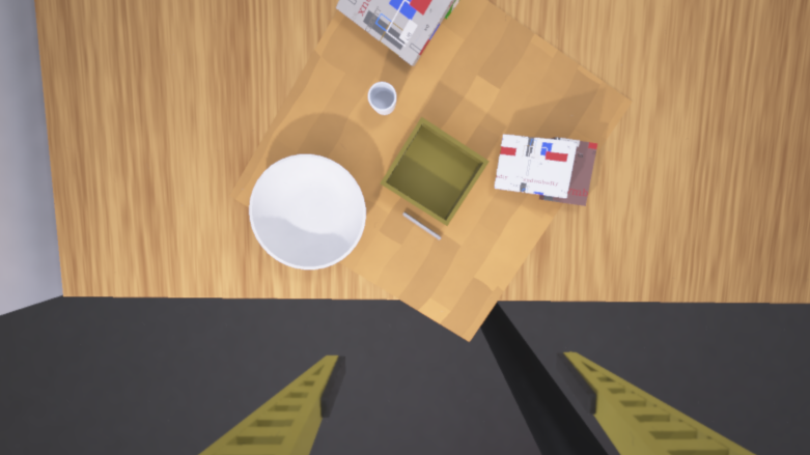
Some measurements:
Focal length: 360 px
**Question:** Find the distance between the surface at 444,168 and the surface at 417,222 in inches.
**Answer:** 3.0

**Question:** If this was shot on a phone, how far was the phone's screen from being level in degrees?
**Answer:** 7

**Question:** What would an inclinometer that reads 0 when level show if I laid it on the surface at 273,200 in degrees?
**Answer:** 38

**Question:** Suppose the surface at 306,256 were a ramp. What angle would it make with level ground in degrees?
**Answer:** 46

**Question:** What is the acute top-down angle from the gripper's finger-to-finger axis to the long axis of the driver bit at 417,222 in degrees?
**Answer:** 36

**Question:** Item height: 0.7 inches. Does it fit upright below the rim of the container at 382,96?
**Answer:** yes

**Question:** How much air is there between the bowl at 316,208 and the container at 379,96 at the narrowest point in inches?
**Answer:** 3.0

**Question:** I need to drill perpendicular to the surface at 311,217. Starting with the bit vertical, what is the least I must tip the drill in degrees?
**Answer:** 0

